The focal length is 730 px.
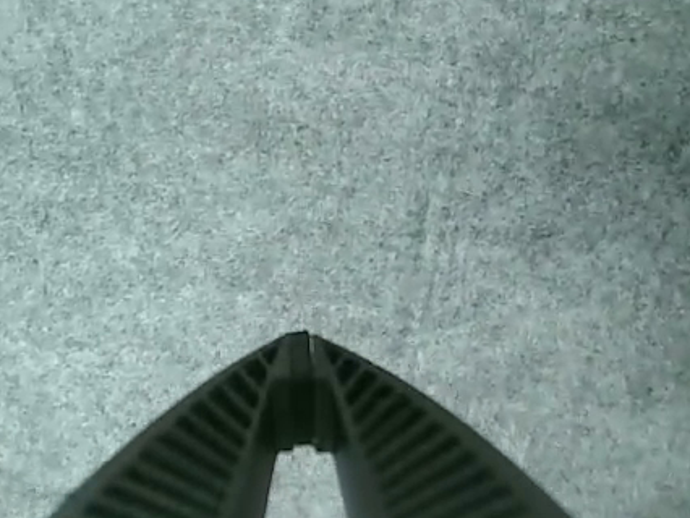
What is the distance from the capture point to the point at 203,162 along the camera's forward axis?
27.0 cm

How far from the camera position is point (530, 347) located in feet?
0.847

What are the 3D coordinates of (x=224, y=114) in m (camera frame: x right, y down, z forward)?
(-0.044, -0.053, 0.268)

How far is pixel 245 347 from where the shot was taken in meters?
0.271

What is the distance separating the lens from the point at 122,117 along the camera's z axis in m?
0.273

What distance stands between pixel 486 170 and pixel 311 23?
0.082 meters

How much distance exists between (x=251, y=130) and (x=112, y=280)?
77 mm

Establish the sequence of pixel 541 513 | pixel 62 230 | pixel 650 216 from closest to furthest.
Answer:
pixel 541 513
pixel 650 216
pixel 62 230

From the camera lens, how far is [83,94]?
0.900ft

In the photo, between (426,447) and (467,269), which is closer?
(426,447)

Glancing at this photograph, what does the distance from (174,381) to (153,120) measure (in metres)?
0.098

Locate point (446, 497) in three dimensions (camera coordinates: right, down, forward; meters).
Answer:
(0.012, 0.029, 0.091)

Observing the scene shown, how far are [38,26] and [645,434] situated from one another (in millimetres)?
266

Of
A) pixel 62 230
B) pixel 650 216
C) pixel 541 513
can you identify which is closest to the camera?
pixel 541 513

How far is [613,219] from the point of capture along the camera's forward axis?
25.2 centimetres

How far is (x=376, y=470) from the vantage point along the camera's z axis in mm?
98

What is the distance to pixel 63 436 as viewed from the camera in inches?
11.11

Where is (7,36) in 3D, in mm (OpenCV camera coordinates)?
(-128, -85, 277)

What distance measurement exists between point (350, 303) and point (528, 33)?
11.4cm

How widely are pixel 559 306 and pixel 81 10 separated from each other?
0.206 metres

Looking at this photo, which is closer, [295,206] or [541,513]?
[541,513]

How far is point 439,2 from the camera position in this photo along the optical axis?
0.255 m

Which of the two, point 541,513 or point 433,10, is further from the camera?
point 433,10
